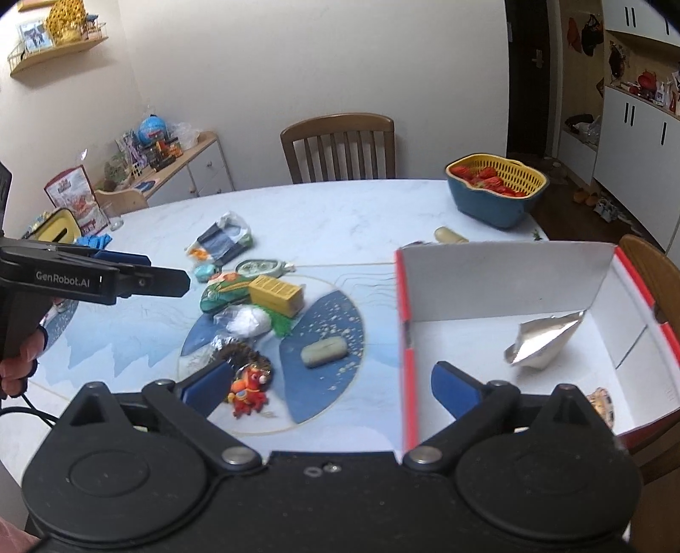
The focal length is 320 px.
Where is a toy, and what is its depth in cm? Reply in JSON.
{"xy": [284, 298], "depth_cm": 39.0}
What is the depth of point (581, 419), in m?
0.06
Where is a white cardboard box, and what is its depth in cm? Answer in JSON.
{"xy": [466, 298], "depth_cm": 34.0}
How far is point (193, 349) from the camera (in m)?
0.40
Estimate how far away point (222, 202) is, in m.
0.72
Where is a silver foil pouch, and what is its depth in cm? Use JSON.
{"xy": [542, 338], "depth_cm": 26.4}
